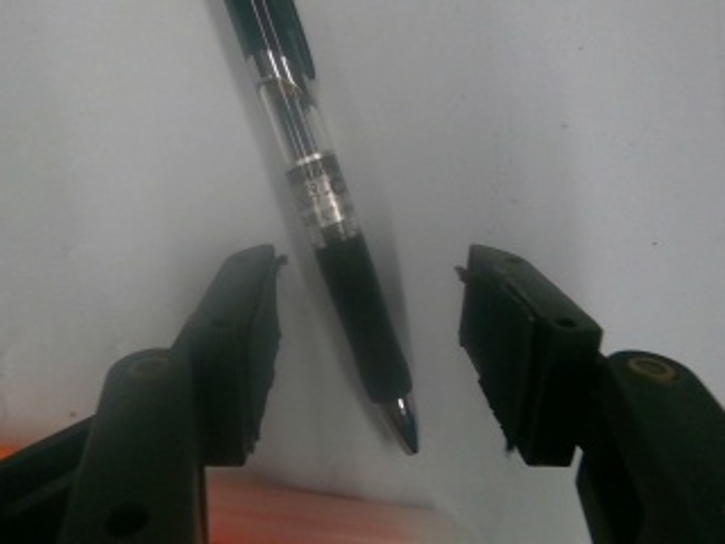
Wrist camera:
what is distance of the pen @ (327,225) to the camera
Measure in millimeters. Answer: 108
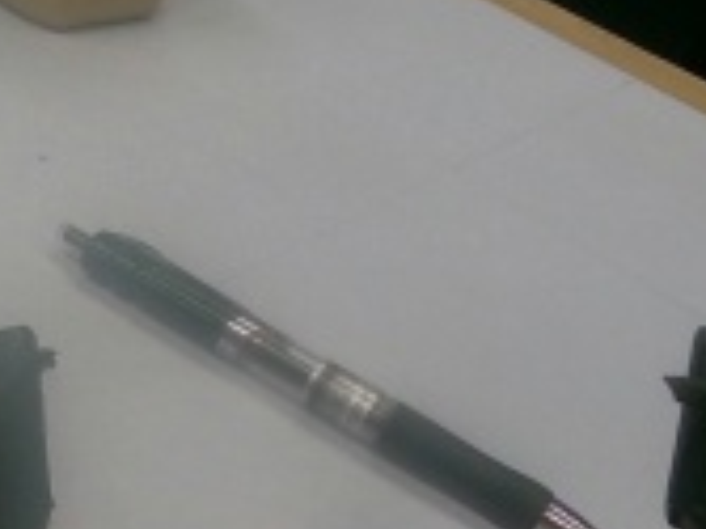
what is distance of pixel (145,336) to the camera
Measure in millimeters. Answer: 215
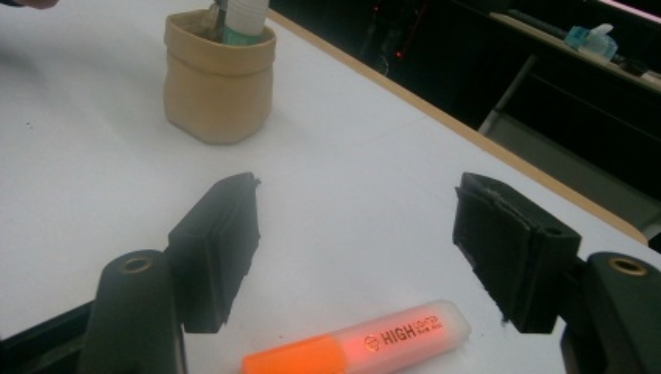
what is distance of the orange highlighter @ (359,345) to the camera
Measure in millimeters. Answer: 153
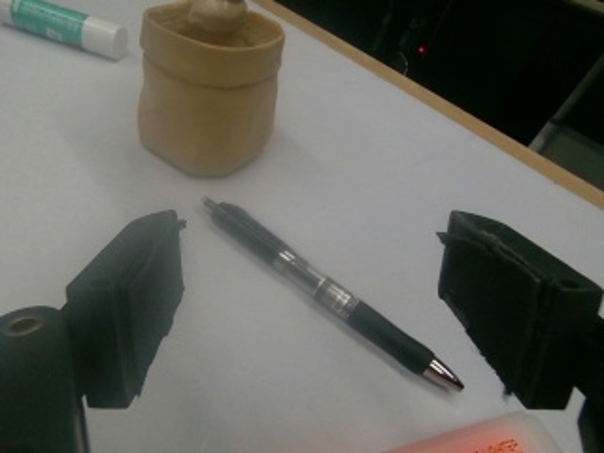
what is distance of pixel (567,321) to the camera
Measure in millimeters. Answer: 70
